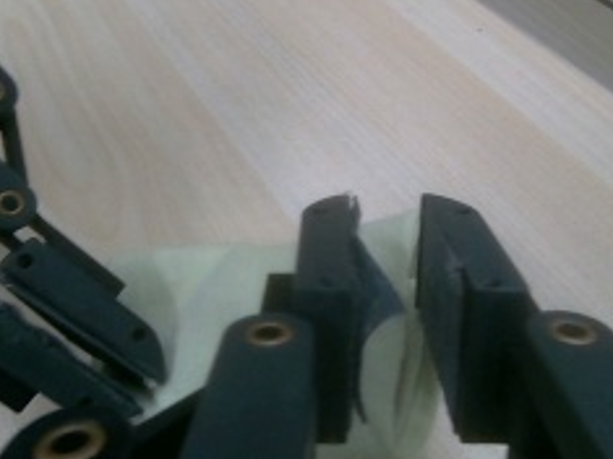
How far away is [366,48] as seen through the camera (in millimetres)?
201

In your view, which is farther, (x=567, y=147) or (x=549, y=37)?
(x=549, y=37)

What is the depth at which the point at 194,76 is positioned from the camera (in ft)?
0.669

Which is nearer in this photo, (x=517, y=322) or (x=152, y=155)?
(x=517, y=322)

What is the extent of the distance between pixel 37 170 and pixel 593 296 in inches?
6.83

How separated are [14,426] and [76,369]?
1.69 inches

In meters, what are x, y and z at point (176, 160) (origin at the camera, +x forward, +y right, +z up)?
(0.185, -0.042, 0.023)

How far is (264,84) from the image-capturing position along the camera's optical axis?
198 mm

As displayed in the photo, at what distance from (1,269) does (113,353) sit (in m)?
0.028

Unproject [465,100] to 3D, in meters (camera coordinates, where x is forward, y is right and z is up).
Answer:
(0.183, 0.053, 0.043)

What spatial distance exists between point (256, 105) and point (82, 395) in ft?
0.363

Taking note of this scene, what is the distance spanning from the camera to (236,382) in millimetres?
59

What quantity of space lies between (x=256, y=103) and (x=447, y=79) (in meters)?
0.065

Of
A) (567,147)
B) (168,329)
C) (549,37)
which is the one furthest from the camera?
(549,37)

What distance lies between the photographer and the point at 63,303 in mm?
120

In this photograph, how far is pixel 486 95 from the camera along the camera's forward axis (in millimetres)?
183

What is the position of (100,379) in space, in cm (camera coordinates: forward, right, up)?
(11.8, -4.1, -3.0)

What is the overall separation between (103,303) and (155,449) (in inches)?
2.89

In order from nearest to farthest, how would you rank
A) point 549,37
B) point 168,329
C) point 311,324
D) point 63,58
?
point 311,324
point 168,329
point 549,37
point 63,58

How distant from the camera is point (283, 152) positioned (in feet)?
0.596

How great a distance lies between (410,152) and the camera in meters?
0.175

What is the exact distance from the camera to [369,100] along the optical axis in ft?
0.617
